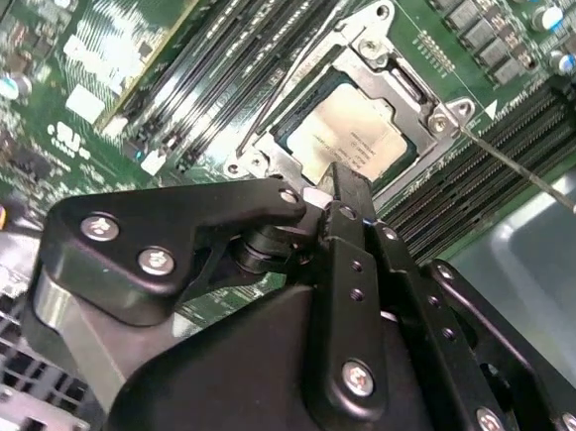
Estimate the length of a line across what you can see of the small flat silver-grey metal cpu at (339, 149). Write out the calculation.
Physical span ≈ 4.7 cm
Endpoints: (309, 179), (385, 107)
Apparent span = √((385 - 309)² + (179 - 107)²) = 105 px
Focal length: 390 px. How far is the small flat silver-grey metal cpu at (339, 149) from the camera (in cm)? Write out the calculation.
Depth = focal length × physical span / apparent span = 390 × 4.7 / 105 = 17.5 cm
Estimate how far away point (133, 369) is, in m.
0.06
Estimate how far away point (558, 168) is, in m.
0.19
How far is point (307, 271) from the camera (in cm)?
10.4
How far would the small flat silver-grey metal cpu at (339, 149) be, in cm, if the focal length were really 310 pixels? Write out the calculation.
Depth = focal length × physical span / apparent span = 310 × 4.7 / 105 = 13.9 cm
